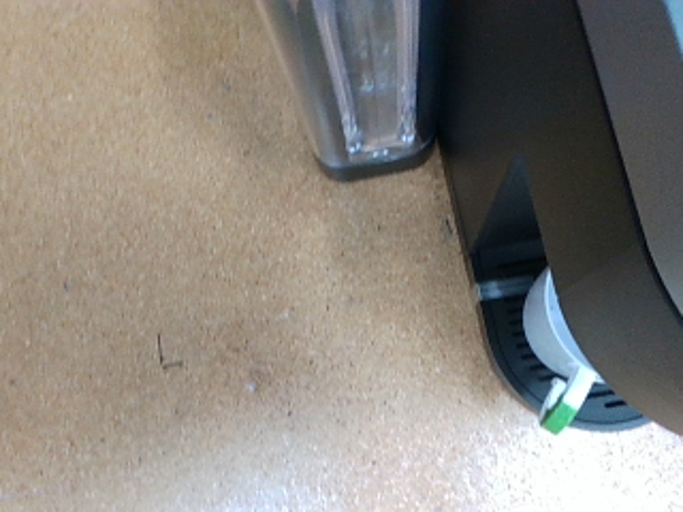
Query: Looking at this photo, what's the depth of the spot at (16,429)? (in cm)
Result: 40 cm
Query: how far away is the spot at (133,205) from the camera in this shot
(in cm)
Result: 43 cm
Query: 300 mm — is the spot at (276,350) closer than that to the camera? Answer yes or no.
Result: No
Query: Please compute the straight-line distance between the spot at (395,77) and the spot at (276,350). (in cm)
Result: 23 cm
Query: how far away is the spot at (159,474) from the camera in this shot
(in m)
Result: 0.39 m
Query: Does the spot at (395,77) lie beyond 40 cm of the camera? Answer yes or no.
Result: No
